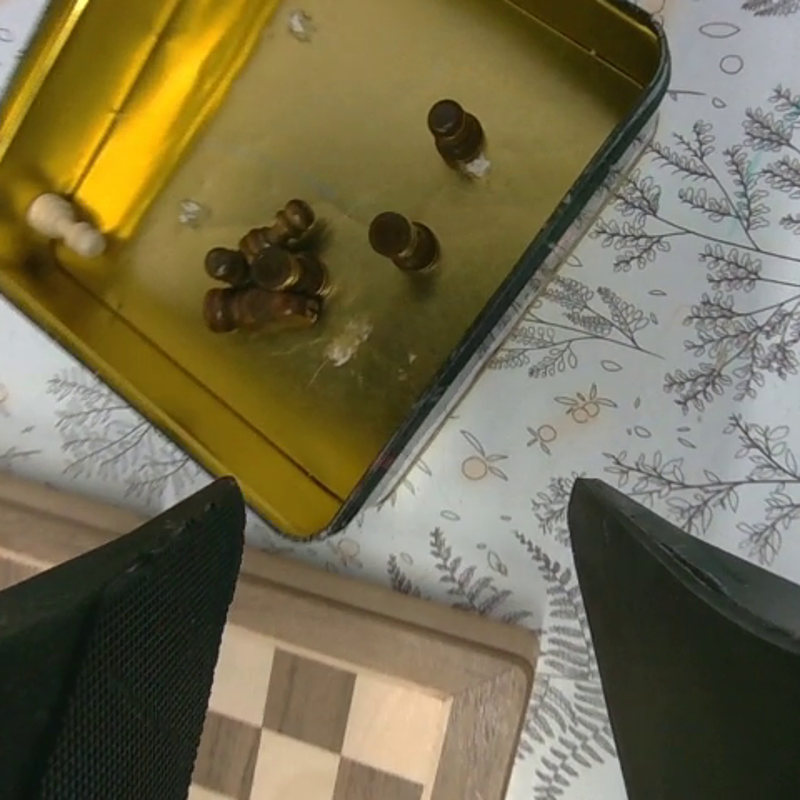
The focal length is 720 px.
Relative to my gripper, is the gold tin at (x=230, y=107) on the left or the right? left
so is the board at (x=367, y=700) left of the tool tip or what yes
How much further along its pointing direction must the tool tip go to reach the level of the gold tin in centimetres? A rough figure will do. Just the number. 17
